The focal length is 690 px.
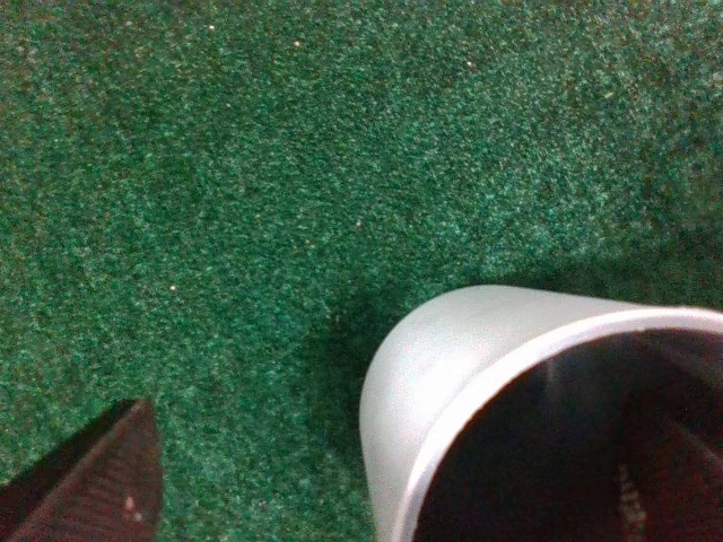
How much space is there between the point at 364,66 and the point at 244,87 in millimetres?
33

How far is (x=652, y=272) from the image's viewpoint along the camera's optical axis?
0.195 m

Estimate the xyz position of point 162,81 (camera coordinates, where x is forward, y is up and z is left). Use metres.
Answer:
(0.182, 0.049, 0.052)

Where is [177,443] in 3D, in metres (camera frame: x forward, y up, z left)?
(0.187, -0.047, 0.050)

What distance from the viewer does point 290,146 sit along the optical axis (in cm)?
18.5

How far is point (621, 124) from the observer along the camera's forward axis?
0.630 feet

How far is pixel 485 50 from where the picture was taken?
0.617 feet

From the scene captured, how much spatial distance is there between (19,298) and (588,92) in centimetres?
16.3

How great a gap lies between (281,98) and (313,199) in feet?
0.092

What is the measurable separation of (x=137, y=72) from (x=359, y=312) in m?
0.086

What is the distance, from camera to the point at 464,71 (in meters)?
0.188

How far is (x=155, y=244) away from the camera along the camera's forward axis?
0.604 ft

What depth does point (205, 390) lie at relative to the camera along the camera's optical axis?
18.7 centimetres

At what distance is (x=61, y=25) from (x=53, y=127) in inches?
1.03

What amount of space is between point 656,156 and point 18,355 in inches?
7.14

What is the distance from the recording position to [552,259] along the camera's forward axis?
0.632 feet

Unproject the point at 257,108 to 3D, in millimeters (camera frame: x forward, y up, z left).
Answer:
(184, 43, 28)

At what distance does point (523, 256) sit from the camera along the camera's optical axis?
0.192 m
